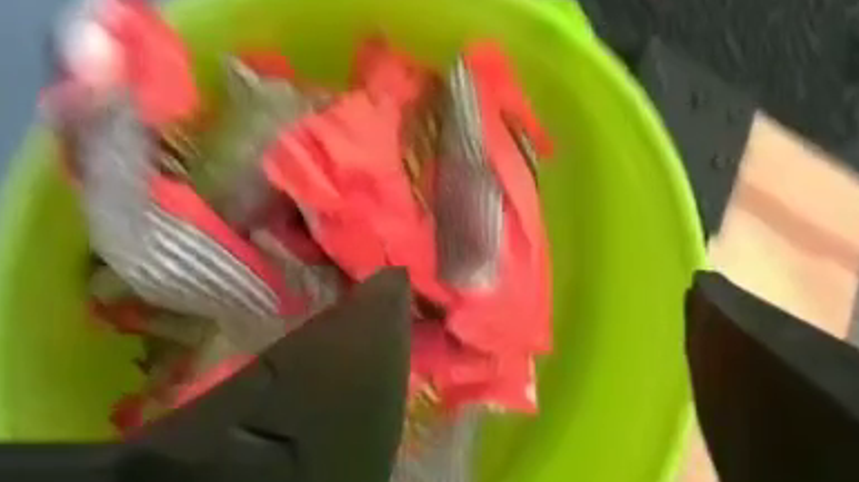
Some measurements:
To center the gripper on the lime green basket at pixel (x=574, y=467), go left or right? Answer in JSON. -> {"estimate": "right"}
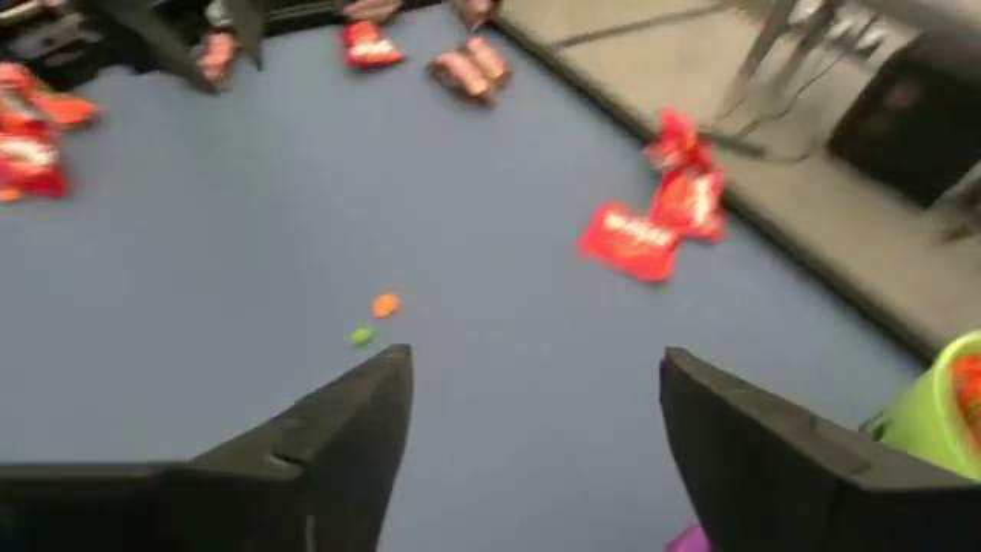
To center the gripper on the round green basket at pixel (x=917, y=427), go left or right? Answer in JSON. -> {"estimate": "right"}
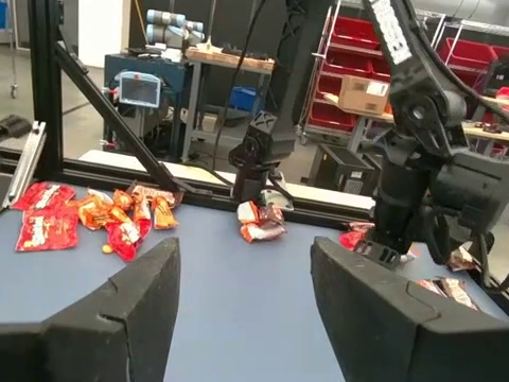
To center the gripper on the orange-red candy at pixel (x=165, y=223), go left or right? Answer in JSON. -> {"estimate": "left"}
